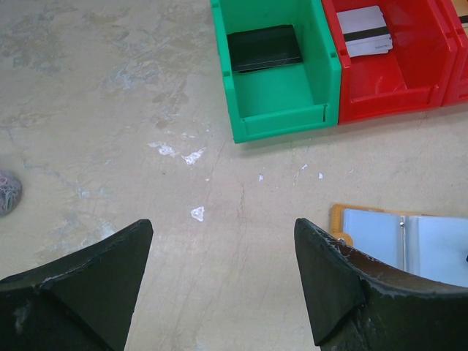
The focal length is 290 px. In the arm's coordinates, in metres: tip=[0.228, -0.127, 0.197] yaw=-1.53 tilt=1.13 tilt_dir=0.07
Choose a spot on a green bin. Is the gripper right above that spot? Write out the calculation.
Green bin: at (282, 124)
Spot straight below the gripper: (237, 247)
Gap right in the picture ≈ 0.052 m
Gap up in the picture ≈ 0.131 m
Picture right, in the arm's axes = (cos(yaw), sin(yaw)) = (cos(-1.53), sin(-1.53)) = (0.041, -0.999)
Picture up, in the arm's axes = (-sin(yaw), cos(yaw)) = (0.999, 0.041)
Move = gap right × picture right + gap up × picture up = 0.052 × (0.041, -0.999) + 0.131 × (0.999, 0.041) = (0.133, -0.047) m
Target = tip + move = (0.228, -0.127) + (0.133, -0.047) = (0.361, -0.174) m
Length of the move = √(0.133² + (-0.047)²) = 0.141 m
Lined up (within 0.02 m)? 0.141 ≥ 0.02, so no
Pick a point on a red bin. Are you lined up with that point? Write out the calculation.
Red bin: at (394, 102)
Spot straight below the gripper: (237, 247)
Gap right in the picture ≈ 0.179 m
Gap up in the picture ≈ 0.155 m
Picture right, in the arm's axes = (cos(yaw), sin(yaw)) = (cos(-1.53), sin(-1.53)) = (0.041, -0.999)
Picture up, in the arm's axes = (-sin(yaw), cos(yaw)) = (0.999, 0.041)
Move = gap right × picture right + gap up × picture up = 0.179 × (0.041, -0.999) + 0.155 × (0.999, 0.041) = (0.162, -0.172) m
Target = tip + move = (0.228, -0.127) + (0.162, -0.172) = (0.390, -0.299) m
Length of the move = √(0.162² + (-0.172)²) = 0.236 m
Lined up (within 0.02 m)? 0.236 ≥ 0.02, so no
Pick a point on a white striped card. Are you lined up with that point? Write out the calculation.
White striped card: at (364, 30)
Spot straight below the gripper: (237, 247)
Gap right in the picture ≈ 0.169 m
Gap up in the picture ≈ 0.278 m
Picture right, in the arm's axes = (cos(yaw), sin(yaw)) = (cos(-1.53), sin(-1.53)) = (0.041, -0.999)
Picture up, in the arm's axes = (-sin(yaw), cos(yaw)) = (0.999, 0.041)
Move = gap right × picture right + gap up × picture up = 0.169 × (0.041, -0.999) + 0.278 × (0.999, 0.041) = (0.285, -0.157) m
Target = tip + move = (0.228, -0.127) + (0.285, -0.157) = (0.513, -0.284) m
Length of the move = √(0.285² + (-0.157)²) = 0.325 m
Lined up (within 0.02 m)? 0.325 ≥ 0.02, so no
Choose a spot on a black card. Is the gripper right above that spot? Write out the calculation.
Black card: at (265, 47)
Spot straight below the gripper: (237, 247)
Gap right in the picture ≈ 0.038 m
Gap up in the picture ≈ 0.260 m
Picture right, in the arm's axes = (cos(yaw), sin(yaw)) = (cos(-1.53), sin(-1.53)) = (0.041, -0.999)
Picture up, in the arm's axes = (-sin(yaw), cos(yaw)) = (0.999, 0.041)
Move = gap right × picture right + gap up × picture up = 0.038 × (0.041, -0.999) + 0.260 × (0.999, 0.041) = (0.261, -0.027) m
Target = tip + move = (0.228, -0.127) + (0.261, -0.027) = (0.489, -0.154) m
Length of the move = √(0.261² + (-0.027)²) = 0.262 m
Lined up (within 0.02 m)? 0.262 ≥ 0.02, so no
